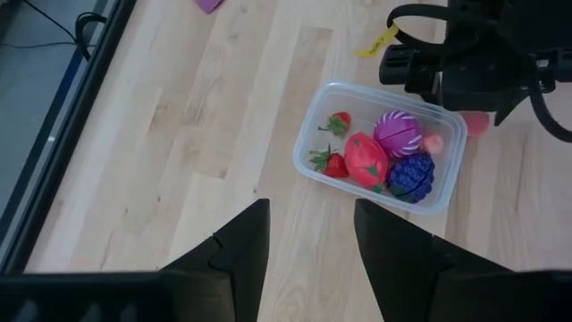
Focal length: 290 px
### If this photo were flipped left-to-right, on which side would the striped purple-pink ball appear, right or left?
left

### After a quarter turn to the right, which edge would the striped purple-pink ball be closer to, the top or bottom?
bottom

